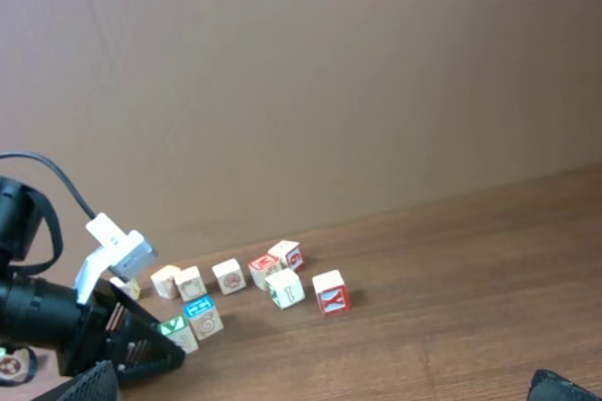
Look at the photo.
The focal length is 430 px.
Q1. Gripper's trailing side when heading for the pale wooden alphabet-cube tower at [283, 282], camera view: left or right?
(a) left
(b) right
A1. (b)

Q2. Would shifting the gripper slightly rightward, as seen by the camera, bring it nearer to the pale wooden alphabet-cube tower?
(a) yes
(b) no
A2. (b)

